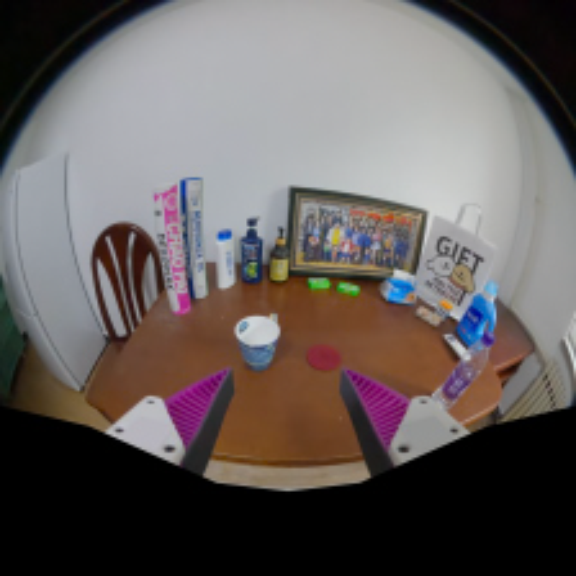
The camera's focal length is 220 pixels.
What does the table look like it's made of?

The table seems to be made of brown wood.

please estimate depth for pixel 320,276
In mm, please. Format: JSON

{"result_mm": 908}

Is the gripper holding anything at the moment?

No, nothing

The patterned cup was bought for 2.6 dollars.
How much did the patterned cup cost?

The patterned cup cost 2.6 dollars.

Quick one: how much further out is the dark blue bottle at 253,253 than the flat red coaster at 325,358? In mm, please. Format: JSON

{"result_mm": 210}

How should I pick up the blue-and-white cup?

Gently, keeping it upright

Let me know whether the white bottle at 225,261 is farther from the camera than 400 mm. Format: JSON

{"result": true}

